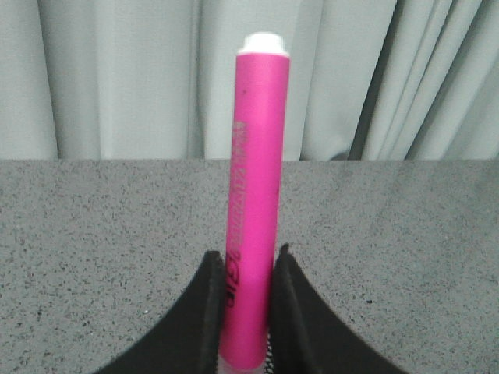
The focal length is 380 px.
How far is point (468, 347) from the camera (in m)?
0.296
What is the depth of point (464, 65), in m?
0.531
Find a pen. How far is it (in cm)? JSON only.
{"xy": [262, 61], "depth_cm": 9.2}
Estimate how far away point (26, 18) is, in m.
0.311
